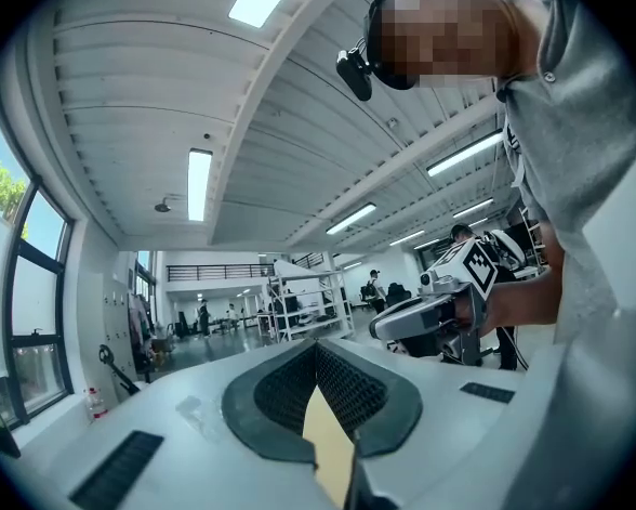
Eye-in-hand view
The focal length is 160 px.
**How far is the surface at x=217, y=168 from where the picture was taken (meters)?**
1.70 m

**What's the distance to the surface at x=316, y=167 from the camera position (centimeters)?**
215 cm

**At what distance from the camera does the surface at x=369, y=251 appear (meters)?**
5.04 m

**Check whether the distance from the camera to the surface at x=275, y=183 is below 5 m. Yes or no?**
yes

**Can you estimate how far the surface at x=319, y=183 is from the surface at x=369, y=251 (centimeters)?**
318 cm

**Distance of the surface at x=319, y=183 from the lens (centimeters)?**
250 cm

